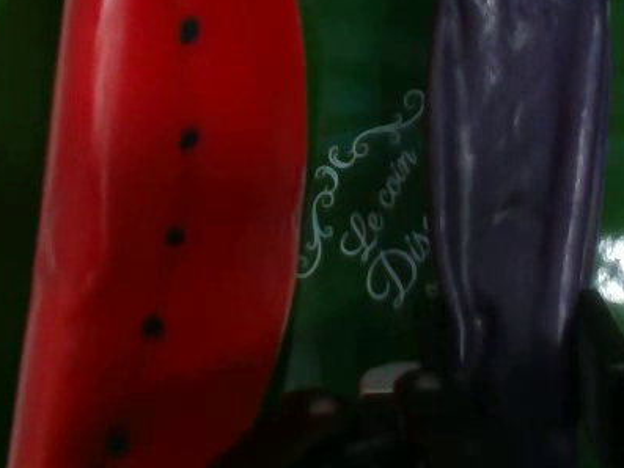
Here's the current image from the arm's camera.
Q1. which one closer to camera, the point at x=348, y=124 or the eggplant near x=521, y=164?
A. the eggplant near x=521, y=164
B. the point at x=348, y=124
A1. A

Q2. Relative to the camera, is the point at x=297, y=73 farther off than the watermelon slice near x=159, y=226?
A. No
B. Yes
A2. B

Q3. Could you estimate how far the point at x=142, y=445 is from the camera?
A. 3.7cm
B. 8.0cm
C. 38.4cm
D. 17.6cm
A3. D

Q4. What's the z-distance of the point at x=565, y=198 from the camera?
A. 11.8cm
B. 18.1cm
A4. B

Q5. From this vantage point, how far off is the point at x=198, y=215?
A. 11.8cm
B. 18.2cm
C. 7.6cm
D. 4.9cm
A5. B

